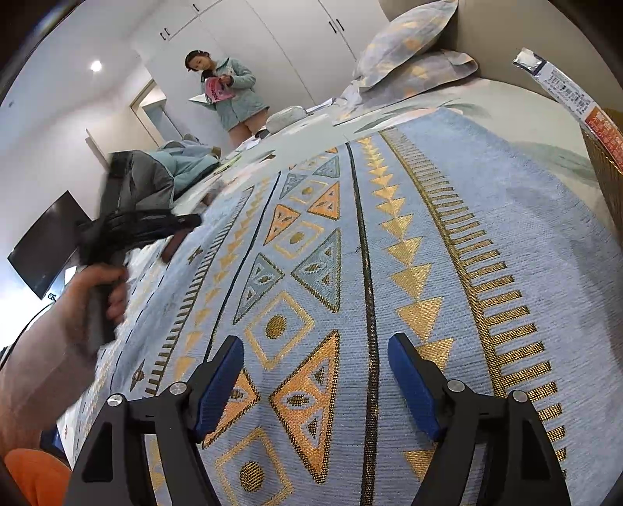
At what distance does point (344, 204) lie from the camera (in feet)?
0.743

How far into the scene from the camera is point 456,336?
0.098 m

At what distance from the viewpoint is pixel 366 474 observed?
0.074m

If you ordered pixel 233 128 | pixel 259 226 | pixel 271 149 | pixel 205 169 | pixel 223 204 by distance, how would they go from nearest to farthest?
pixel 259 226 → pixel 223 204 → pixel 271 149 → pixel 205 169 → pixel 233 128

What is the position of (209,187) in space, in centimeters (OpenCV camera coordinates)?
(-35.5, -30.1, 72.4)

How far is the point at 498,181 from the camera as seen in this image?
0.145 metres

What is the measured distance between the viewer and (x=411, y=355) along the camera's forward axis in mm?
89

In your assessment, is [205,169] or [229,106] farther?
[229,106]

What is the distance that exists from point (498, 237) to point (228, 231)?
1.059 feet

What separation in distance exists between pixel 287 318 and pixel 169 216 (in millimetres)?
185

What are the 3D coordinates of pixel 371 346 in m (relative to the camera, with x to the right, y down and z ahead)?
(0.030, 0.037, 0.119)

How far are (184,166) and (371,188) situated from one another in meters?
1.203

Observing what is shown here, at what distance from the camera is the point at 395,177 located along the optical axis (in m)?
0.218

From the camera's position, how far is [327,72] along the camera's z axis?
1.395 m

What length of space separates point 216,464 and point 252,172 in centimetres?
56.3

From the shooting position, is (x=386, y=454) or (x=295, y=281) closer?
(x=386, y=454)

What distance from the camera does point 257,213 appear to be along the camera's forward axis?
32.3cm
